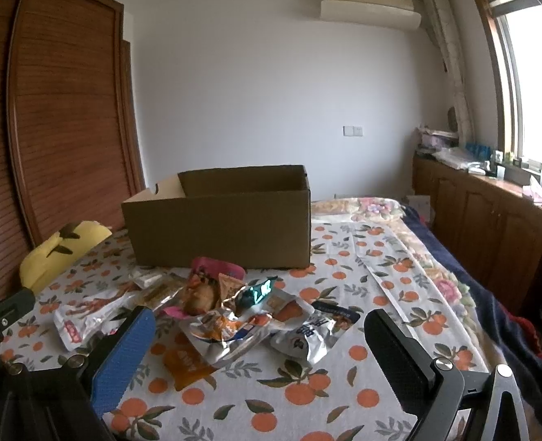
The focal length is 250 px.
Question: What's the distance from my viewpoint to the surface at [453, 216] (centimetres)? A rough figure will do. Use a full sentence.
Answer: The camera is separated from the surface at [453, 216] by 143 centimetres.

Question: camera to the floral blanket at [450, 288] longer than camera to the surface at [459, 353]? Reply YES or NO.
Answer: YES

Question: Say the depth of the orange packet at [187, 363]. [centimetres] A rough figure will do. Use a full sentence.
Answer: The distance from the camera to the orange packet at [187, 363] is 21 centimetres.

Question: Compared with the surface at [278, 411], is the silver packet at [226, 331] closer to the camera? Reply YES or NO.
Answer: NO

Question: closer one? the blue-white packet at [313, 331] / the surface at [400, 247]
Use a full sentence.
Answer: Between the surface at [400, 247] and the blue-white packet at [313, 331], the nearer to the camera turns out to be the blue-white packet at [313, 331].

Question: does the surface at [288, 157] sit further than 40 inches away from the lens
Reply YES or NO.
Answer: YES

